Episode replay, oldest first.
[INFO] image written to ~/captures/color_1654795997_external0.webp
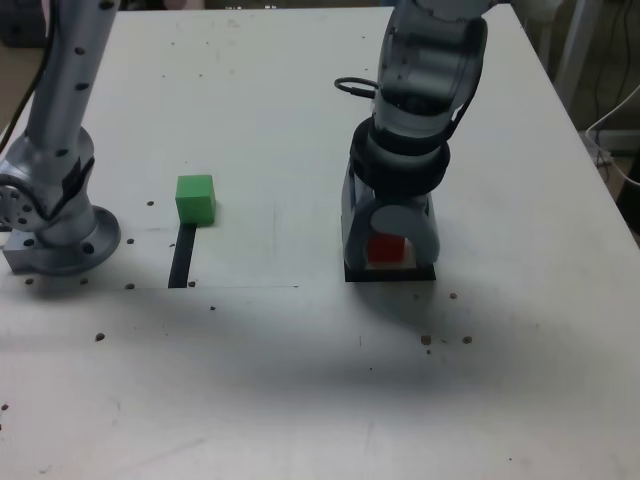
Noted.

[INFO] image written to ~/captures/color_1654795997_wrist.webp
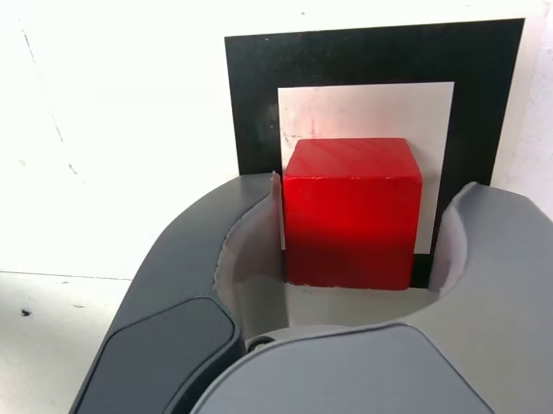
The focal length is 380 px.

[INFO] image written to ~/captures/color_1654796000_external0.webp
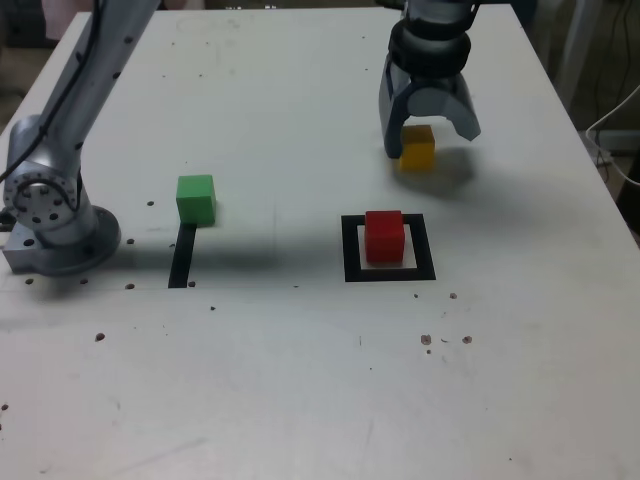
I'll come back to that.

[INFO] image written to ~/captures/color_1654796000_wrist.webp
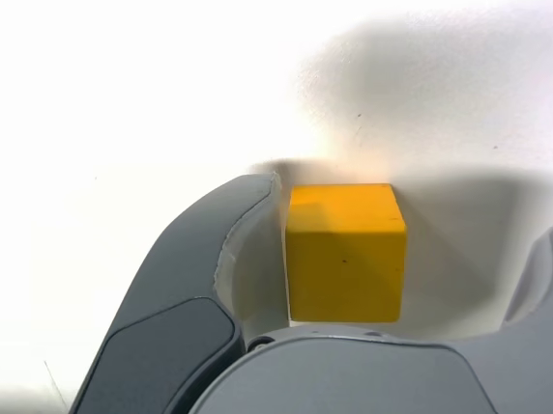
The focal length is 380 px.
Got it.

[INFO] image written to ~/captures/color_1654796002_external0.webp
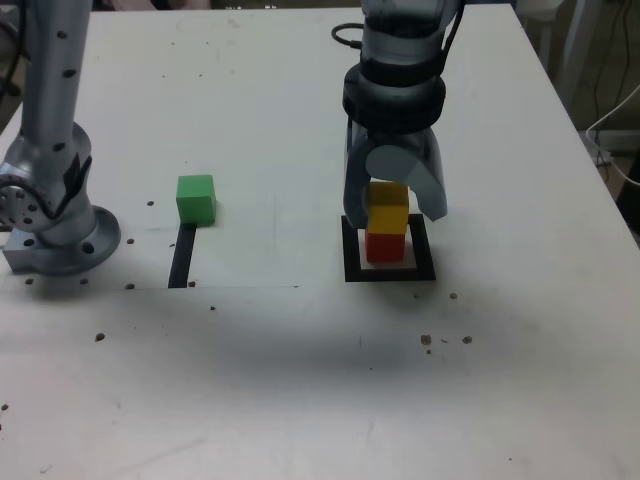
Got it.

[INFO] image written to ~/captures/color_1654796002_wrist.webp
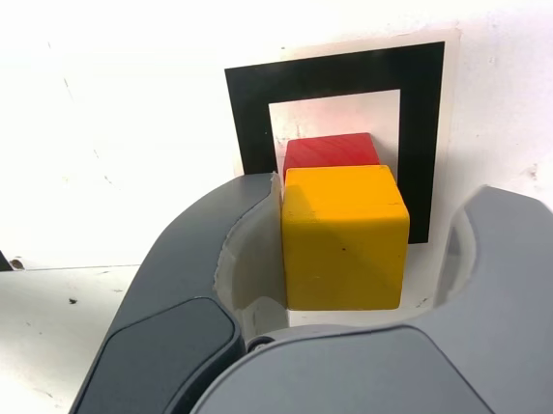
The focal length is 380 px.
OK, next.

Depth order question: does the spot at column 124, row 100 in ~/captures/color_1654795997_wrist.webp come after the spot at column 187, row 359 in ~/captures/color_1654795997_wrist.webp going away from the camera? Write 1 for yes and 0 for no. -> 1
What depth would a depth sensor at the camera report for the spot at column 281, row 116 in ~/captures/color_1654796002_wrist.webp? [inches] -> Somewhere near 7.3 inches.
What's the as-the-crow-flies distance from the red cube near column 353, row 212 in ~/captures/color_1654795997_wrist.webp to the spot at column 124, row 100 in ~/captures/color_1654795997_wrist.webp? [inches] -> Estimated: 4.0 inches.
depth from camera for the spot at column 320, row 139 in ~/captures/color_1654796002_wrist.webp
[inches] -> Around 7.3 inches.
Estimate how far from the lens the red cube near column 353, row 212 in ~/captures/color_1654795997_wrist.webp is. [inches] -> It's about 4.3 inches away.
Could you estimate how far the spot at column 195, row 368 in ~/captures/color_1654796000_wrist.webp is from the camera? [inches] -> 2.5 inches or so.
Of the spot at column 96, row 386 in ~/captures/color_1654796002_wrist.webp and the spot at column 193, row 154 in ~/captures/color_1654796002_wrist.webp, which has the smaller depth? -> That's the spot at column 96, row 386 in ~/captures/color_1654796002_wrist.webp.
